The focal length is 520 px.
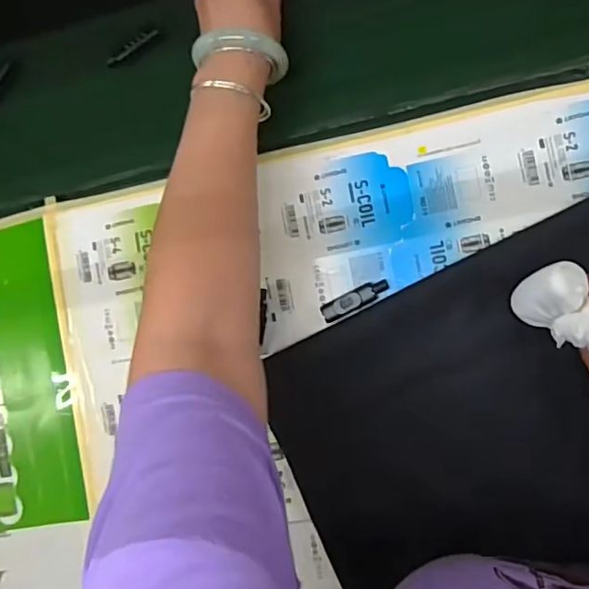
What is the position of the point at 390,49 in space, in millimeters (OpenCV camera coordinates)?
(83, -205, 423)

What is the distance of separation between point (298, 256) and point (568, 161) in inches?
8.72

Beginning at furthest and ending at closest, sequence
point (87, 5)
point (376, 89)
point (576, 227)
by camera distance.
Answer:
point (87, 5), point (376, 89), point (576, 227)

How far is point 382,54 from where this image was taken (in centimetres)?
42.4

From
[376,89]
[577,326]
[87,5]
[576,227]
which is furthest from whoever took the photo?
[87,5]

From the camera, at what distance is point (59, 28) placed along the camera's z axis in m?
0.513

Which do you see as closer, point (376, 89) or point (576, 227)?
point (576, 227)

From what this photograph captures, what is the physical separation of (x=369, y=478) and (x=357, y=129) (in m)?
0.273

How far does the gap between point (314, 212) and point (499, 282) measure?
0.157 m

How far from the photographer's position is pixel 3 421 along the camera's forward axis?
513 mm

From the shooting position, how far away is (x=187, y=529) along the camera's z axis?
0.229 meters

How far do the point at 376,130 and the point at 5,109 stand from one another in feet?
1.165

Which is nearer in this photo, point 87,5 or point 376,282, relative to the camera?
point 376,282

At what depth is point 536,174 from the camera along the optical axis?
37.6 cm

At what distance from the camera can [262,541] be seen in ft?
0.791

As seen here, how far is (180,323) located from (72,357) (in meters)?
0.227

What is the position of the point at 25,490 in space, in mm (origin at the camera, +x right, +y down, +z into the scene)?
(-233, 172, 506)

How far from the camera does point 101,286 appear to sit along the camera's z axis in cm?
48.3

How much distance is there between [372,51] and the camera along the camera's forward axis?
426mm

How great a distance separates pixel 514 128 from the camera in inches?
15.05

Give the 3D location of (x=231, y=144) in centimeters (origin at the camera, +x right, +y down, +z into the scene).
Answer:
(-3.9, -10.3, 36.1)

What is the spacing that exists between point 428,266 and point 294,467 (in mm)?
188
